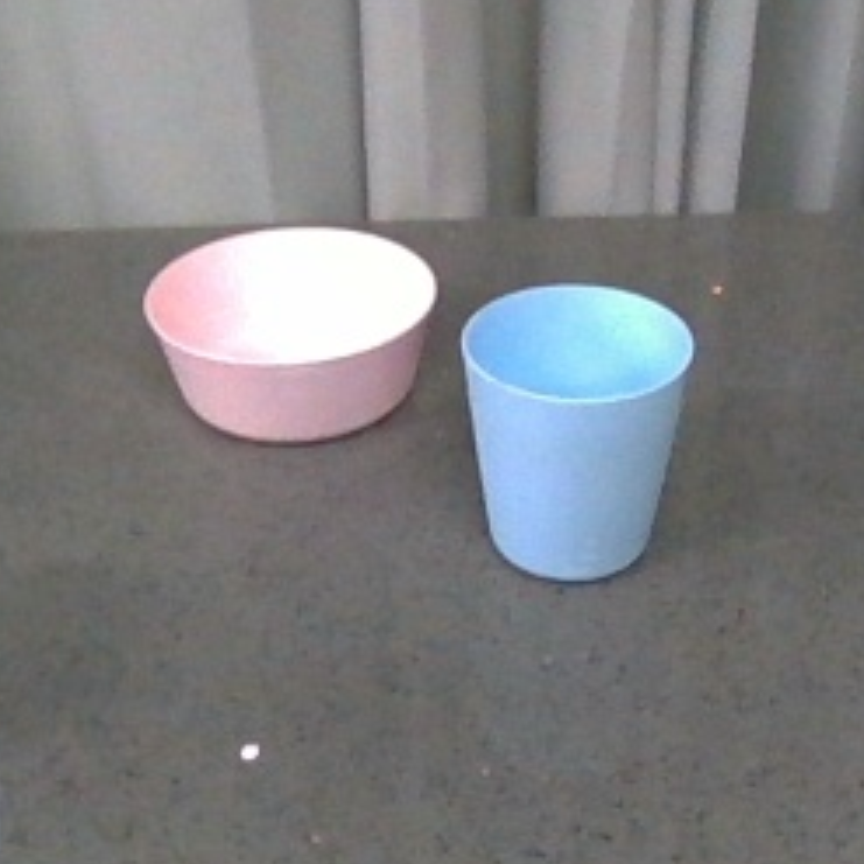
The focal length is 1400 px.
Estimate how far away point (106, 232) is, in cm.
73.5
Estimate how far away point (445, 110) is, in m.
0.715
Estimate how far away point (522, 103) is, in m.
0.734
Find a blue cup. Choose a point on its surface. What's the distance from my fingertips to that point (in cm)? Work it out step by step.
Where the fingertips would meet: at (558, 769), depth ≈ 10.0 cm
Blue cup: at (575, 369), depth ≈ 50.7 cm
Forward = object depth - fingertip depth = 50.7 - 10.0 = 40.7 cm
Right of the fingertips ≈ 3.8 cm
Down from the fingertips ≈ -5.4 cm
Total distance = sqrt(forward^2 + right^2 + down^2) = sqrt(40.7^2 + 3.8^2 + (-5.4)^2) = 41.2 cm
